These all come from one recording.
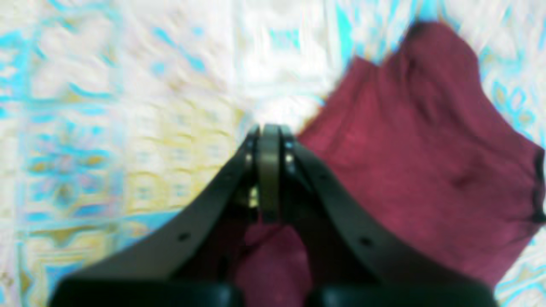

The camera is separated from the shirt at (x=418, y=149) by 0.180 m.
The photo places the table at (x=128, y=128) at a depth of 0.181 m.
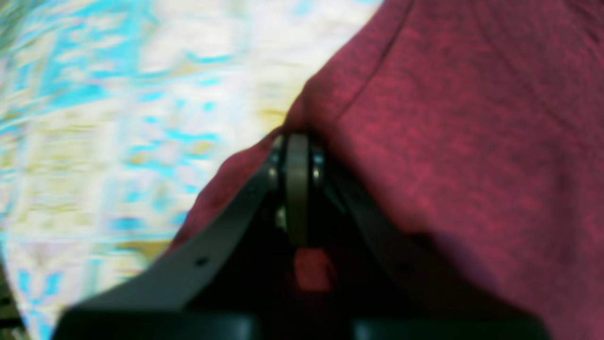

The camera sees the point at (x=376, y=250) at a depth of 0.061 m.
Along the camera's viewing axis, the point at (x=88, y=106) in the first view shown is 0.183 m out.
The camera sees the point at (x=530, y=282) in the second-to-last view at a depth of 0.168 m.
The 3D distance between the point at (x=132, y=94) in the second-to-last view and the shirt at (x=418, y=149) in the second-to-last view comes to 0.229 m.
